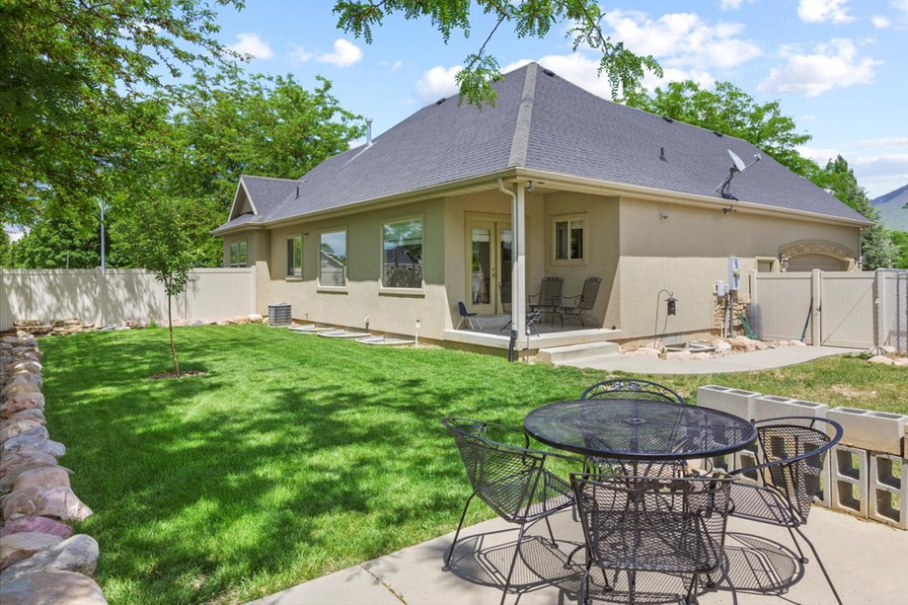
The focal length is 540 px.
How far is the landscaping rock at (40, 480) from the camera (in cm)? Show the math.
Edges: (13, 482), (69, 477)
Real span ≈ 37.7 cm
Span in pixels = sqrt((69 - 13)^2 + (482 - 477)^2) = 56 px
Depth = focal length * real span / span in pixels = 540 * 37.7 / 56 = 363.5 cm
